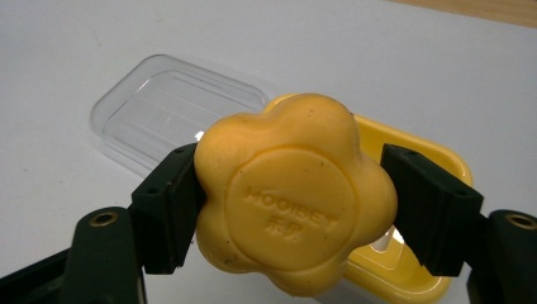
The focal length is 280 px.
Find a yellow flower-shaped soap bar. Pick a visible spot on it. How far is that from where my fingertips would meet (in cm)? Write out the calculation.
Where the fingertips would meet: pixel (289, 167), depth ≈ 11.2 cm
Yellow flower-shaped soap bar: pixel (300, 204), depth ≈ 7.3 cm
Ahead = object depth - fingertip depth = 7.3 - 11.2 = -3.9 cm
Right of the fingertips ≈ 0.0 cm
Down from the fingertips ≈ 0.7 cm
Distance = sqrt(ahead^2 + right^2 + down^2) = sqrt((-3.9)^2 + 0.0^2 + 0.7^2) = 4.0 cm
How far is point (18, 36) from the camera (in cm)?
31.6
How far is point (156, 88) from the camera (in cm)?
25.4
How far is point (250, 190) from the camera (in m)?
0.074
